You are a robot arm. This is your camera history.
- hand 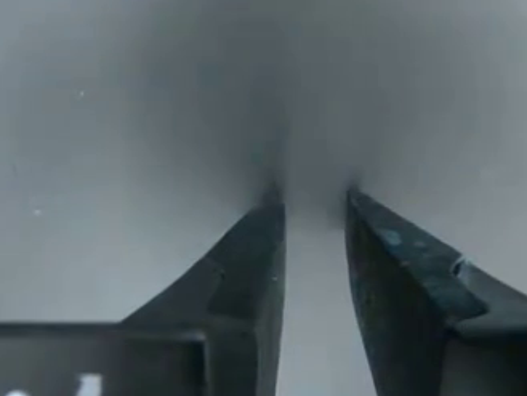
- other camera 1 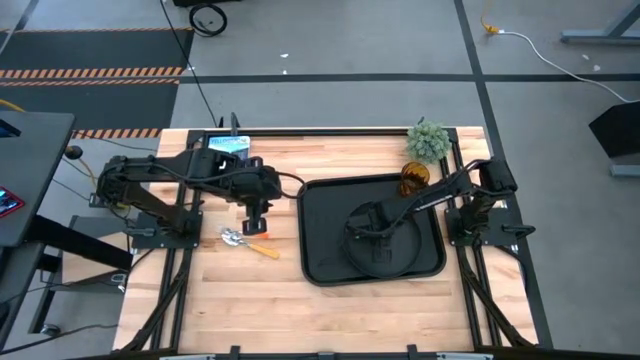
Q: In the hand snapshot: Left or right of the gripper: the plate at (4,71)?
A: For the plate at (4,71), it's left.
